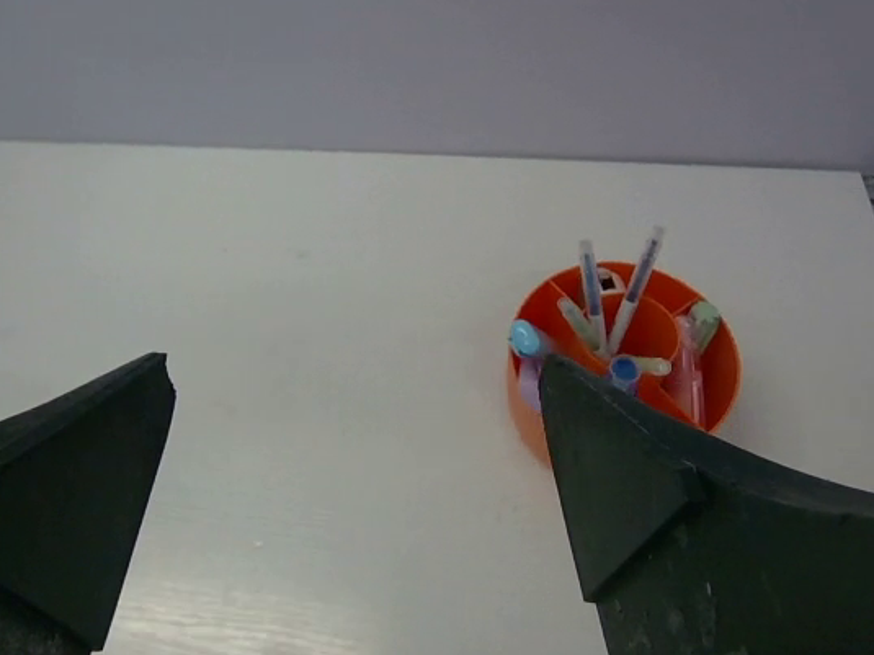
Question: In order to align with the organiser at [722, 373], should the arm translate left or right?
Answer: Right.

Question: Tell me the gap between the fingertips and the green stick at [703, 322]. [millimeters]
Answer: About 343 millimeters.

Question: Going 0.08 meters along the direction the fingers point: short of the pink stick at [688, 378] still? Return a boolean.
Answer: True

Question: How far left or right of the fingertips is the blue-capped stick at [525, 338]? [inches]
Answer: 3.8 inches right.

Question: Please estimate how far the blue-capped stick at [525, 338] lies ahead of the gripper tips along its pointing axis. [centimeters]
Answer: About 15.7 centimeters.

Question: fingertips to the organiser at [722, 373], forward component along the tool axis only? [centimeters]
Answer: About 14.3 centimeters.

